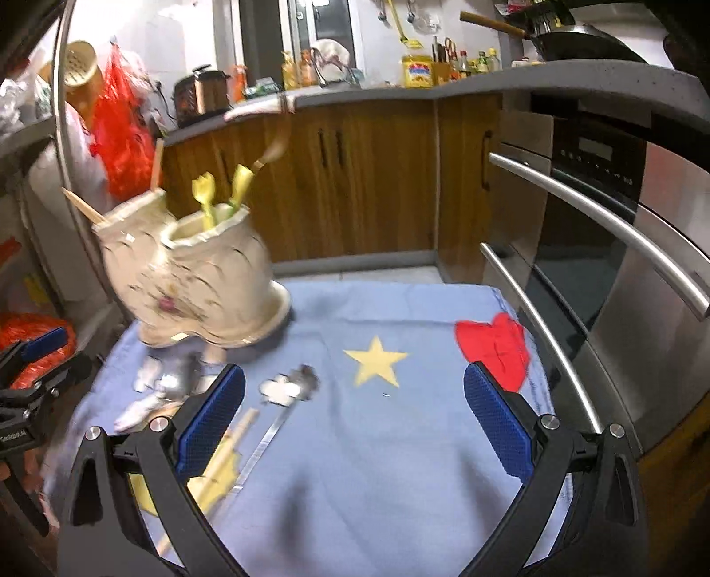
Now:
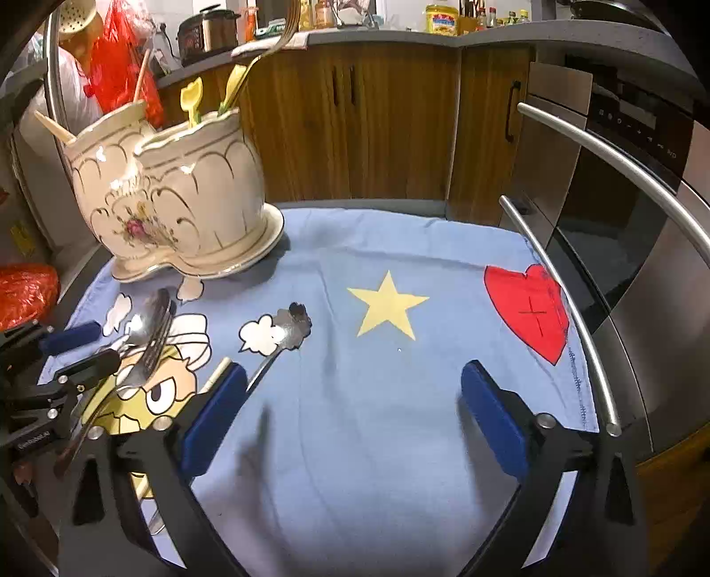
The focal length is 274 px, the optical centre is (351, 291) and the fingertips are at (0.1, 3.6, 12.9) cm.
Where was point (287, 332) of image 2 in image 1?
[299, 387]
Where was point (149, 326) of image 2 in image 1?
[184, 385]
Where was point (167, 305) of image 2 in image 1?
[197, 367]
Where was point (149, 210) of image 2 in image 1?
[179, 291]
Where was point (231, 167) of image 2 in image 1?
[249, 261]
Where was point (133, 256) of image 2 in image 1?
[163, 326]
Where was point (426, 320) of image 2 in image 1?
[408, 371]
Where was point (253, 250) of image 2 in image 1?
[267, 323]
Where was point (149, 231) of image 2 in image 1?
[179, 307]
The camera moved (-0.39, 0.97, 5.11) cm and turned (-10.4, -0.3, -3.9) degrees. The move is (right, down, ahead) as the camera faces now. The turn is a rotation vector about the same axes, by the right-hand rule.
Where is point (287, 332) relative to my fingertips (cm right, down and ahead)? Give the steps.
In image 1: (299, 387)
Lens distortion: too large to triangulate
Depth ≈ 16.4 cm
Right of the camera = (x − centre x) × depth ÷ focal length = (287 − 351) × 16.4 ÷ 274 = -3.8 cm
Down from the camera = (y − centre y) × depth ÷ focal length = (332 − 291) × 16.4 ÷ 274 = 2.5 cm
From the fingertips = (right, down, depth) − fingertips = (-3.8, 2.5, 16.4) − (0.1, 3.6, 12.9) = (-3.9, -1.1, 3.5) cm
If I closed now, would that point be between the fingertips? no
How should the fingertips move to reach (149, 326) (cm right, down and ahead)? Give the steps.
In image 1: (184, 385)
Lens distortion: too large to triangulate
Depth ≈ 15.9 cm
Right of the camera ≈ -14.8 cm
Down from the camera ≈ 2.6 cm
From the fingertips = (right, down, depth) − fingertips = (-14.8, 2.6, 15.9) − (0.1, 3.6, 12.9) = (-14.9, -1.0, 3.0) cm
If I closed now, would that point be between the fingertips? no
